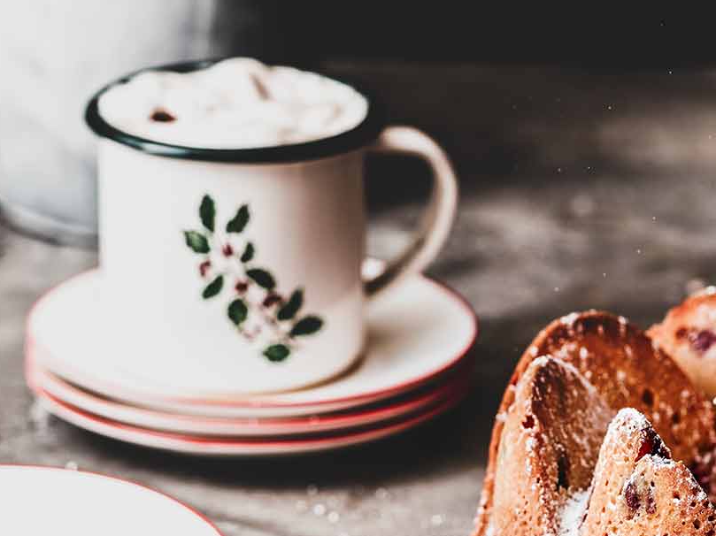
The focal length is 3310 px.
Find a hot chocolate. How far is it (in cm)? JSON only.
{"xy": [233, 106], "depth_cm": 98.8}
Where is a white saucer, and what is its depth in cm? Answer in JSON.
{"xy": [381, 372], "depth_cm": 100.8}
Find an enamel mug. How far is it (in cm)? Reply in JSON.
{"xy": [250, 251], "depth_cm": 97.1}
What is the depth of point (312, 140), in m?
0.968
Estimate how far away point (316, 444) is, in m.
0.983
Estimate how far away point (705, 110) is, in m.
1.360
